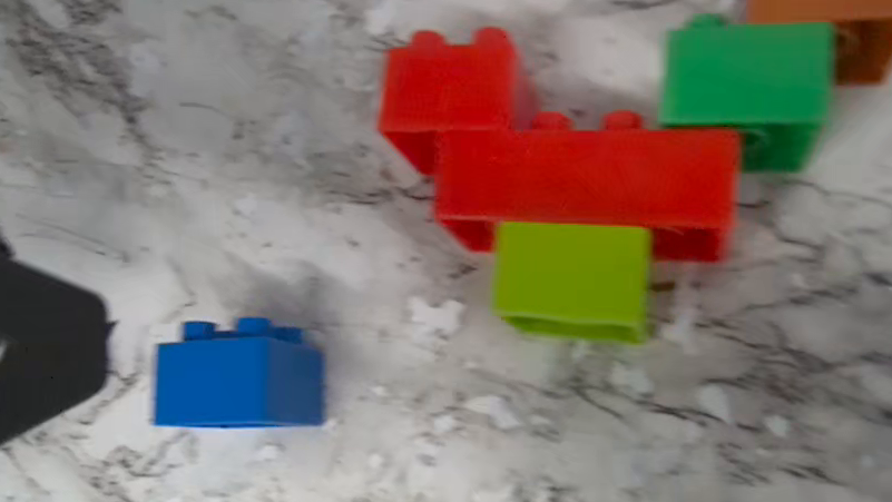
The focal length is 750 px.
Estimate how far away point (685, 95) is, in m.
0.15
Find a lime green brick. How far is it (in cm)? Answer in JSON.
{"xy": [571, 275], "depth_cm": 15.6}
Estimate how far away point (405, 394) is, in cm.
19.7
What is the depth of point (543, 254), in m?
0.16
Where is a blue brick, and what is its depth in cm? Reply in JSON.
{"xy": [274, 373], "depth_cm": 17.9}
